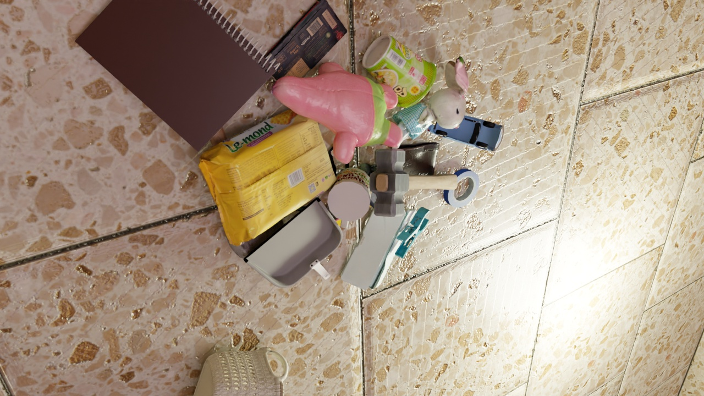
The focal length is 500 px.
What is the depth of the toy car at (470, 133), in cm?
102.3
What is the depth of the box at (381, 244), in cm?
109.5
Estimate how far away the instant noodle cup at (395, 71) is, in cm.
90.2
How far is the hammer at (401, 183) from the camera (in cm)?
99.6
